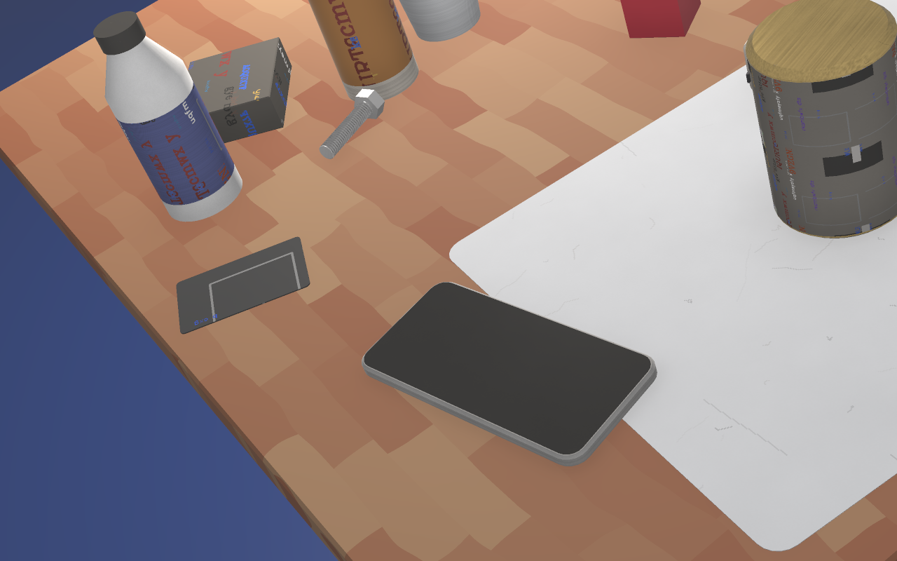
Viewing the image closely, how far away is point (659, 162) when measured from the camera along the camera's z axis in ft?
2.67

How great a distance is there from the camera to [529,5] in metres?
1.00

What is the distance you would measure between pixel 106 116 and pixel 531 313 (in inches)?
19.11

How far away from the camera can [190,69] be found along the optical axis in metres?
1.02

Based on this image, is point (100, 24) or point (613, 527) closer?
point (613, 527)

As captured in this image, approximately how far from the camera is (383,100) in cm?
94.2

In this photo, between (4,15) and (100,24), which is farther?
(4,15)

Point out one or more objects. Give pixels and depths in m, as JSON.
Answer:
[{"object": "box", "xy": [244, 88], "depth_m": 0.977}, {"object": "can", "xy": [828, 113], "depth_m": 0.660}]

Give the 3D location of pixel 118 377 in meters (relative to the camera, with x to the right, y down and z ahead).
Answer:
(-0.472, 0.139, 1.921)

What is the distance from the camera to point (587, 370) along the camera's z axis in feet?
2.26

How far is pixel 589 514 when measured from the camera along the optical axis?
2.069ft

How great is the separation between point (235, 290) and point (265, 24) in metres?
0.34

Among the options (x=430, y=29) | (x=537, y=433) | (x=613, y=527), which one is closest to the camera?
(x=613, y=527)

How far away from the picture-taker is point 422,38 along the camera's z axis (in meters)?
1.01

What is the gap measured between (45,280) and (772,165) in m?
1.67

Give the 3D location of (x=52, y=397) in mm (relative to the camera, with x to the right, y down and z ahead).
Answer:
(-571, 169, 1932)

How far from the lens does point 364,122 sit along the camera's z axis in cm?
94.8

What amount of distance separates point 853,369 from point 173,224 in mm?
480
